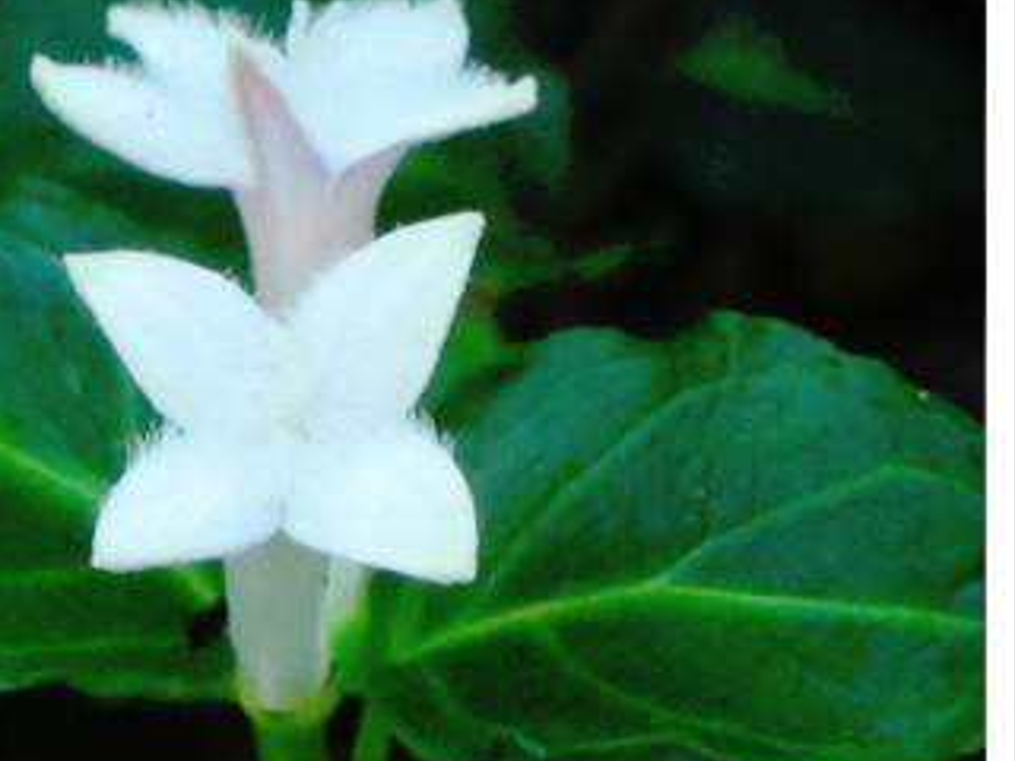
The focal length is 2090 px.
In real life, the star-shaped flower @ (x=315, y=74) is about 0.013 m long.
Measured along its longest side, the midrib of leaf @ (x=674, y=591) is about 0.016 m.
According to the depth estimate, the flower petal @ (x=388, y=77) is 0.056 m from the camera.
